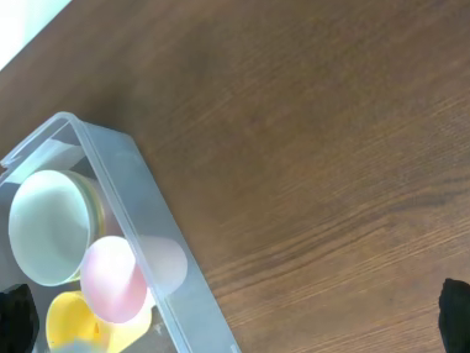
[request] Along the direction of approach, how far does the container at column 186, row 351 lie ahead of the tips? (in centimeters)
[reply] about 15.2 cm
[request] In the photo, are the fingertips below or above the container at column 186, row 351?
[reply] above
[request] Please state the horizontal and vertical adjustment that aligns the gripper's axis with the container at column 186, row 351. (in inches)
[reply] left: 1.3 in, down: 7.8 in
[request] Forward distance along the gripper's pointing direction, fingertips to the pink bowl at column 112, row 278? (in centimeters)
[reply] about 20.2 cm
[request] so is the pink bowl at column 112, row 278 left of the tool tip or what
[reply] yep
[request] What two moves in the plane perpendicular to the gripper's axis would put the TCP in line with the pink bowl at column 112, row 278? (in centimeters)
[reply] left: 10.2 cm, down: 16.8 cm
